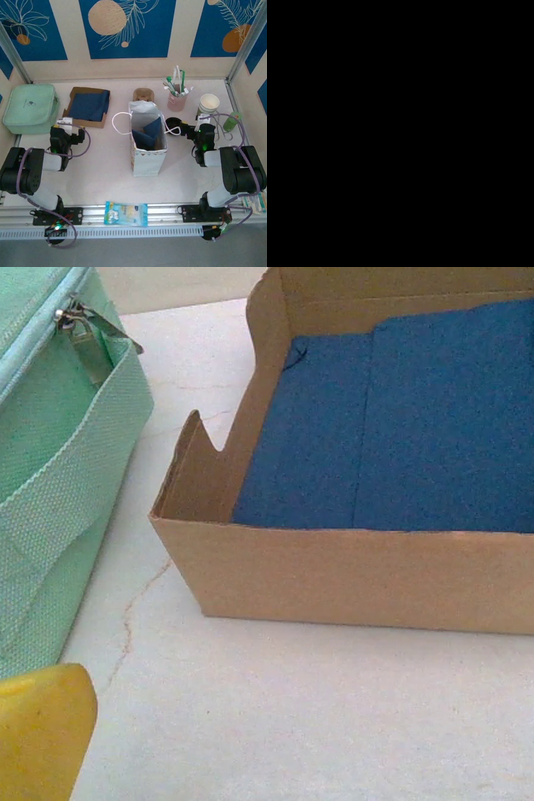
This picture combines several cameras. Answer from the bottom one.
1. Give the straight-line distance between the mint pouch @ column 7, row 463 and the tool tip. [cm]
The fingertips are 13cm from the mint pouch @ column 7, row 463.
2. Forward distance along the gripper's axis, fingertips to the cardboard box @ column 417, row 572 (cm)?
5cm or so.
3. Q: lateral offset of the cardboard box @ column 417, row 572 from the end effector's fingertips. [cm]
Just about 3cm to the right.
